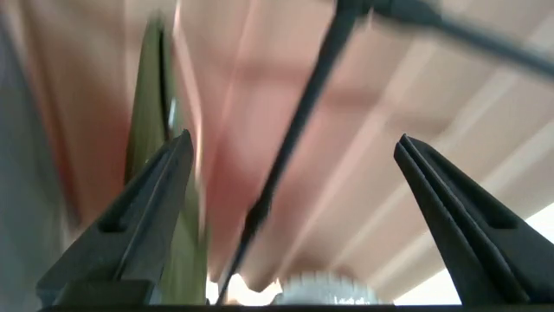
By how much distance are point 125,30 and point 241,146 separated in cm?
27.7

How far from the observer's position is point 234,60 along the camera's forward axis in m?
0.436

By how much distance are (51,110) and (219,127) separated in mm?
276

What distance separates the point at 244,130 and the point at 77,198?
42.2 centimetres

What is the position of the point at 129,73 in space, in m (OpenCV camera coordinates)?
(-0.225, -0.129, 0.437)

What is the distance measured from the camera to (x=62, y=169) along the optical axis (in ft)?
1.851

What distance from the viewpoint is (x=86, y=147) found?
533 mm

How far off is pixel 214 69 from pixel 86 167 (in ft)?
1.140

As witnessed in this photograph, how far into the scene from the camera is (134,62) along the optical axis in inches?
16.74

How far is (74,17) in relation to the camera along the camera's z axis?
36.8 cm

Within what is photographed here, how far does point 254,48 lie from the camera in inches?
16.62

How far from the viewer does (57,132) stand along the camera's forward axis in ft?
1.636

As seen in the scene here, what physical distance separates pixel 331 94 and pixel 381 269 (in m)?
0.792

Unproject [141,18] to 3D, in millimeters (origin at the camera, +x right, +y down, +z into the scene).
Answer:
(-179, -186, 379)

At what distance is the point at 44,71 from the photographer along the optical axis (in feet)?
1.370

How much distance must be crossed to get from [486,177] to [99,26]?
862 mm

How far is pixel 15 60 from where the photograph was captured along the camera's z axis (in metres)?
0.396

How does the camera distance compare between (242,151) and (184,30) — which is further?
(242,151)

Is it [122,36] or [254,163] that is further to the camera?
[254,163]

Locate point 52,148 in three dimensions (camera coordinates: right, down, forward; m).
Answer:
(-0.414, -0.015, 0.523)
